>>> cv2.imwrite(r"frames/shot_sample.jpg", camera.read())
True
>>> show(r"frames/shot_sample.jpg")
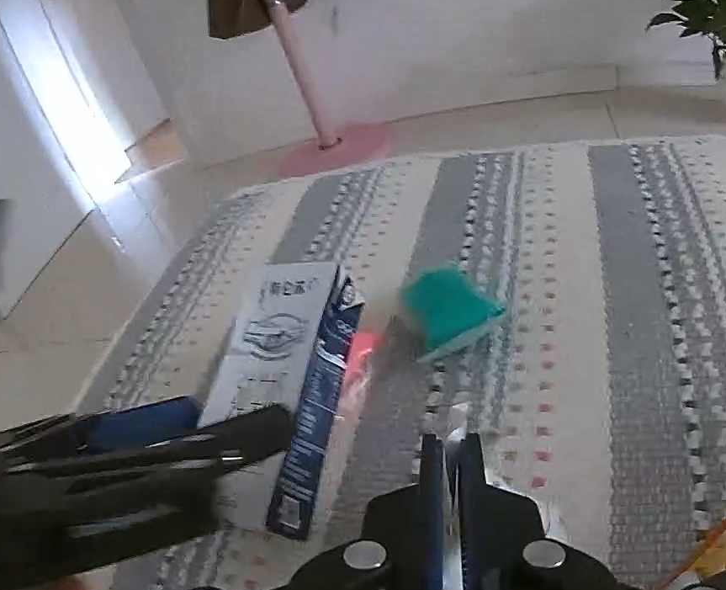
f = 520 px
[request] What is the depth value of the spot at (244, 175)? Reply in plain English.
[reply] Estimated at 5.7 feet.
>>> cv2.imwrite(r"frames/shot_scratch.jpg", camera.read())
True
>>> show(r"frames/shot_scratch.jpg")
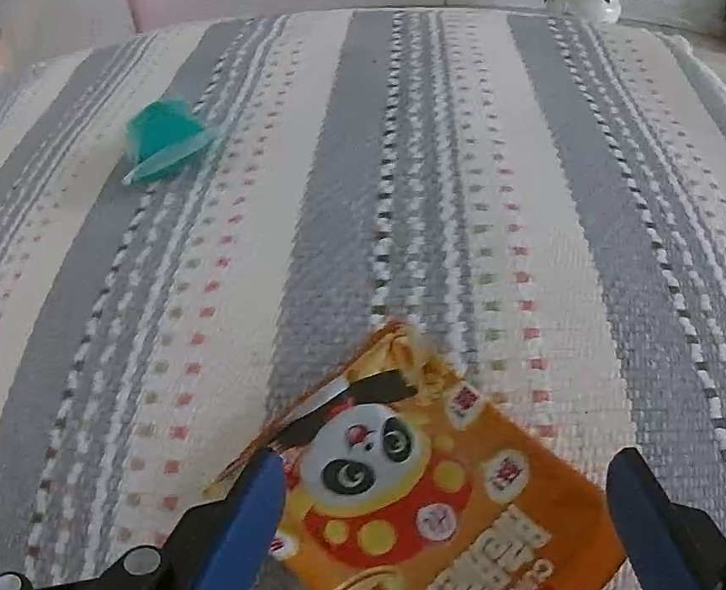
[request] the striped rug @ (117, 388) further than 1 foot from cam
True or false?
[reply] false
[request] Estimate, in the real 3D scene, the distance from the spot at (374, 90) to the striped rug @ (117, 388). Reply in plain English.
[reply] They're about 0.7 feet apart.
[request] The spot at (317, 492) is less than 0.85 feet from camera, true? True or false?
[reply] true
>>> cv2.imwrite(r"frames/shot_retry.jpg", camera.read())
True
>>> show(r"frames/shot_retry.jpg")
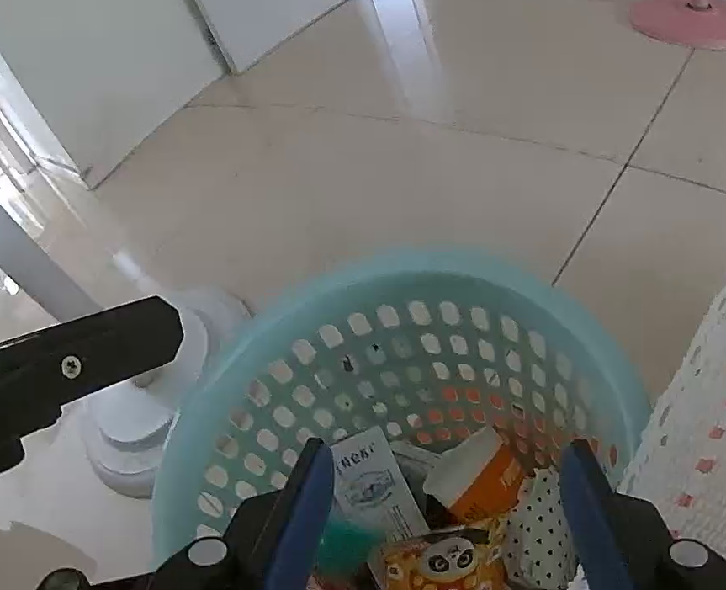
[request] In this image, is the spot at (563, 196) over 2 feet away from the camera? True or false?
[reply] true
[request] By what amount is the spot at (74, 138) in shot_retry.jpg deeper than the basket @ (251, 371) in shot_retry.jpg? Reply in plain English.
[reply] It's 4.0 feet farther away.
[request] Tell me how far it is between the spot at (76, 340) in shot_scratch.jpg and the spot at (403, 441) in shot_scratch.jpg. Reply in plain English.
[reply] That's roughly 0.5 feet.
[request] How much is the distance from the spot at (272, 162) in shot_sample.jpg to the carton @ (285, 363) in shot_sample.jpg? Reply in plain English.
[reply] They're about 5.2 feet apart.
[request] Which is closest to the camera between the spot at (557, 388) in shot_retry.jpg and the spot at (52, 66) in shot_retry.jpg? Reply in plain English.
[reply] Going with the spot at (557, 388) in shot_retry.jpg.
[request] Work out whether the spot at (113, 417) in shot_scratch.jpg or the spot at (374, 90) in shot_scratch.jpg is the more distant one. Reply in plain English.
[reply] the spot at (374, 90) in shot_scratch.jpg
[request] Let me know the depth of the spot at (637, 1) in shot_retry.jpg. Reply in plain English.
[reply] That's 3.8 feet.
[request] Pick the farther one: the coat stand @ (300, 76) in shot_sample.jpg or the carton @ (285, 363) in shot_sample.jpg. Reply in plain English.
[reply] The coat stand, it's more distant.
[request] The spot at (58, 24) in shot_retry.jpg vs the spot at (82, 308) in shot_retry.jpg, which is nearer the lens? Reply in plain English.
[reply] The spot at (82, 308) in shot_retry.jpg, I think.
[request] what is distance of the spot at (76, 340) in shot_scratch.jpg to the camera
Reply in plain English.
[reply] 0.7 feet from the camera.
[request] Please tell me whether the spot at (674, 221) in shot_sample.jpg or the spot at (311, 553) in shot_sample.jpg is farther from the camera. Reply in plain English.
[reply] The spot at (674, 221) in shot_sample.jpg, I'd say.
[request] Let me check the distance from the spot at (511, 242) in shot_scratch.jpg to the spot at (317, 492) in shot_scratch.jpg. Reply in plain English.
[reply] It comes to 0.4 feet.
